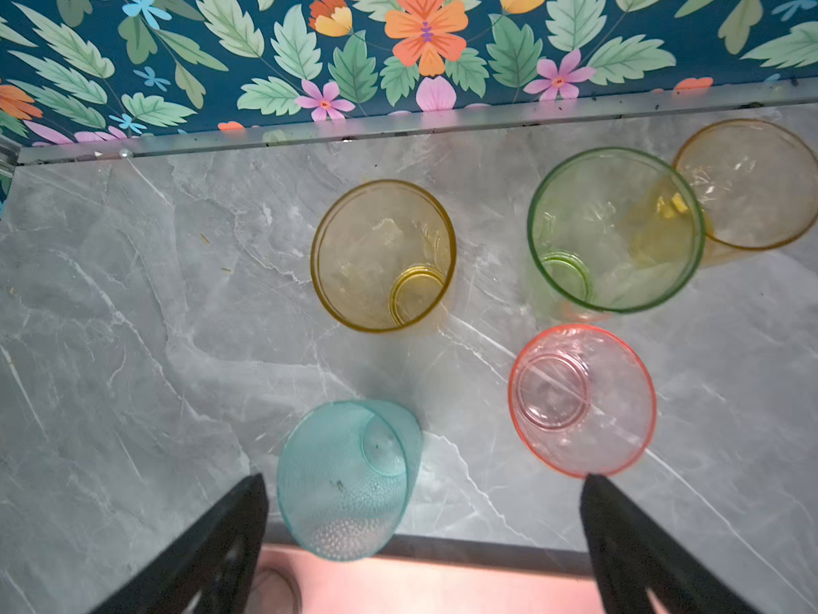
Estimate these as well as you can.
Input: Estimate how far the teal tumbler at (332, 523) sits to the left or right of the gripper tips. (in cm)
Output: 5.2 cm to the left
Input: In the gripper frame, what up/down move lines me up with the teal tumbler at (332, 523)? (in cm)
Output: 12.4 cm down
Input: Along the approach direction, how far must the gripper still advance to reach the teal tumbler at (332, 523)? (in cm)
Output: about 7.0 cm
